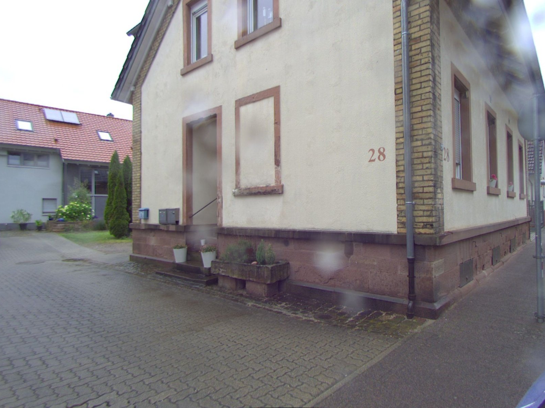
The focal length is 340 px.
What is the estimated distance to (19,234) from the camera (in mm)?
19591

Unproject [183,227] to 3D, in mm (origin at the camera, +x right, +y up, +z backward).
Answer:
(-2274, -574, -8781)

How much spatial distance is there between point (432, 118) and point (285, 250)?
3365mm

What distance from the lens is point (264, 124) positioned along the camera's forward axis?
693 cm

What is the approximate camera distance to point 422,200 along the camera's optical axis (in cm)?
469

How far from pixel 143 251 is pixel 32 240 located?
393 inches

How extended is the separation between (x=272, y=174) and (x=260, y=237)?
4.11ft

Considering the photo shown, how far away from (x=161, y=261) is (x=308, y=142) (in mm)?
5668

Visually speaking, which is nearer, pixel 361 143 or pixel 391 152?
pixel 391 152

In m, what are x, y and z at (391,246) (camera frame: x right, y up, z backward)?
(1.79, -0.61, -5.01)

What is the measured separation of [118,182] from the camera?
17573mm

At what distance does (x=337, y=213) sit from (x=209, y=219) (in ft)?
15.4

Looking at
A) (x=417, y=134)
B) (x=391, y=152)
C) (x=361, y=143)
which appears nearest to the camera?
(x=417, y=134)

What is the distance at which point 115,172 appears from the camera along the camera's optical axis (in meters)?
17.9

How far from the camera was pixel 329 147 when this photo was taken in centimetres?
583

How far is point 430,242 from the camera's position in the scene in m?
4.54

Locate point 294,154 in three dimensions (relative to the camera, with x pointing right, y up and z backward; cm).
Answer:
(43, 89, -635)

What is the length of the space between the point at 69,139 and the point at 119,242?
15361 mm

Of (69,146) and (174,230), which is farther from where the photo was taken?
(69,146)

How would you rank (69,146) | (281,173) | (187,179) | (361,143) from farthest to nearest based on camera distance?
(69,146) → (187,179) → (281,173) → (361,143)

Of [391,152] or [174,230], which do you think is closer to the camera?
[391,152]

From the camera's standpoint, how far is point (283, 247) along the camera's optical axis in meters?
6.51

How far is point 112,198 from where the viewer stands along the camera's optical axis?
17.7 meters
